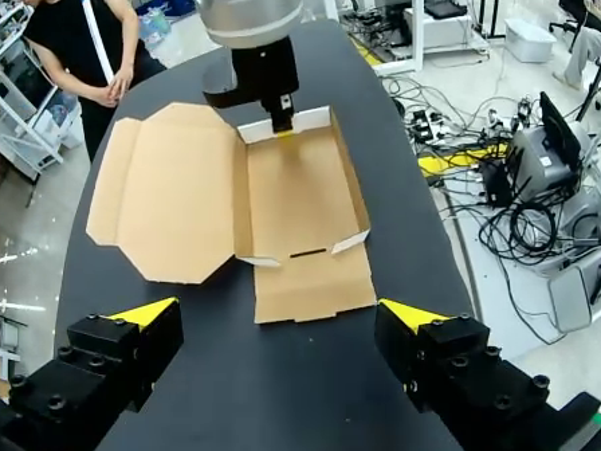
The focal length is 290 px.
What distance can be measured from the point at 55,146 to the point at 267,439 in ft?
10.506

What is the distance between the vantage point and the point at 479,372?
0.059 metres

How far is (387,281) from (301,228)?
12.4cm

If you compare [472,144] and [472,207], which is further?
[472,144]

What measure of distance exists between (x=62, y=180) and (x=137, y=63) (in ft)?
6.233

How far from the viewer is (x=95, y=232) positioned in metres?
0.262

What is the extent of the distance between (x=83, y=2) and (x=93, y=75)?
0.357 m

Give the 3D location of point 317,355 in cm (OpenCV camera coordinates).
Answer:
(2.0, 14.2, 28.9)

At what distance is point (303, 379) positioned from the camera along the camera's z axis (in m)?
0.280

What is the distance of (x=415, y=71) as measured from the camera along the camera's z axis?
59.09 inches

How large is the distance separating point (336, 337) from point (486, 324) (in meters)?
0.817

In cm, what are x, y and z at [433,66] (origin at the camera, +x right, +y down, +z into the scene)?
(89.5, -100.7, 148.8)

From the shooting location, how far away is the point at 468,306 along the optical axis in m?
0.270

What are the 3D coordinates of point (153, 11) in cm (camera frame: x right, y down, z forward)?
(-196.1, -288.7, 264.0)

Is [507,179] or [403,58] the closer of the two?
[507,179]

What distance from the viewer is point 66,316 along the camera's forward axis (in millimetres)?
383

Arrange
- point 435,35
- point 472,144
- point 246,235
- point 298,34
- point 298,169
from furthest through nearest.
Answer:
1. point 435,35
2. point 472,144
3. point 298,34
4. point 298,169
5. point 246,235

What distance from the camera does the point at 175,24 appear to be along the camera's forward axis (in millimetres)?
3048

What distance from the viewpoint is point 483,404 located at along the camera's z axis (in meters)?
0.046

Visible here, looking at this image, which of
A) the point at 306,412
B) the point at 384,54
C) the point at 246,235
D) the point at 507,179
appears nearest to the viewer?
the point at 306,412

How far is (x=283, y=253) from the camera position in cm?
34.9

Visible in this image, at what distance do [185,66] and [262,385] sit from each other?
77.1 cm

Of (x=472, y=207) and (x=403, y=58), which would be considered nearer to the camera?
(x=472, y=207)
